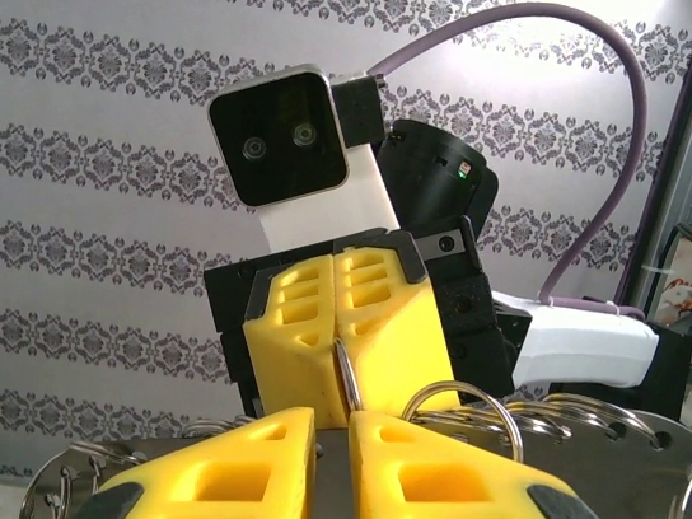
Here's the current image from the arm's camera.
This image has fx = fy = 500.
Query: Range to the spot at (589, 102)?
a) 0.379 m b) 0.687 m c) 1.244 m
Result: b
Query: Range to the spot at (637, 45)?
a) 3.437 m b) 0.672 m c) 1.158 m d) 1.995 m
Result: b
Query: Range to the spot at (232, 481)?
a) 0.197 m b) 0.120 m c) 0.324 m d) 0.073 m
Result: d
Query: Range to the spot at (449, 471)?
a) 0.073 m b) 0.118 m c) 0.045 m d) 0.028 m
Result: a
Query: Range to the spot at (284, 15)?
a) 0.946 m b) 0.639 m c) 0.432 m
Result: b
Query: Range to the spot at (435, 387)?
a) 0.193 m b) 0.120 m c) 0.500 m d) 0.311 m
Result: b
